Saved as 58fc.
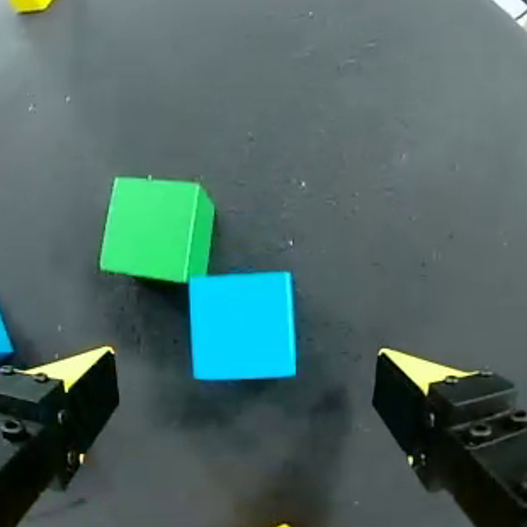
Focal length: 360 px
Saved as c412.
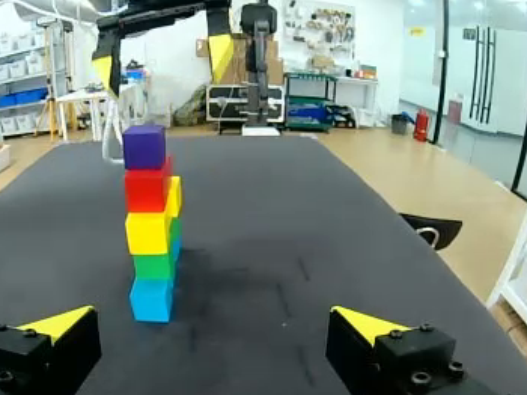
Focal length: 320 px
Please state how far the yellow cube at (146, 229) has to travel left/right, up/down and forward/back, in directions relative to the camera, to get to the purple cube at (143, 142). Left by 0.0 inches; up by 2.6 inches; back by 0.4 inches.
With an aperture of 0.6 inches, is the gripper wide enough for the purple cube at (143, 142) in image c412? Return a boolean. False
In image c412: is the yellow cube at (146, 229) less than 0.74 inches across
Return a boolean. False
